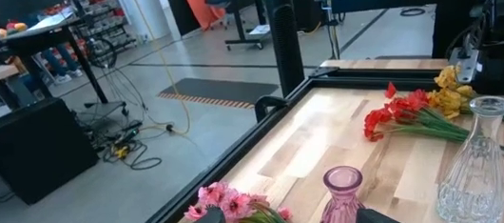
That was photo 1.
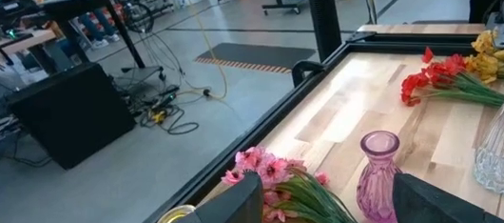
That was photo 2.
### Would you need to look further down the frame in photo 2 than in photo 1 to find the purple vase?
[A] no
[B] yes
A

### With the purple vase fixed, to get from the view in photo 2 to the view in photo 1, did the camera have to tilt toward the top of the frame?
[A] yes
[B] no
A

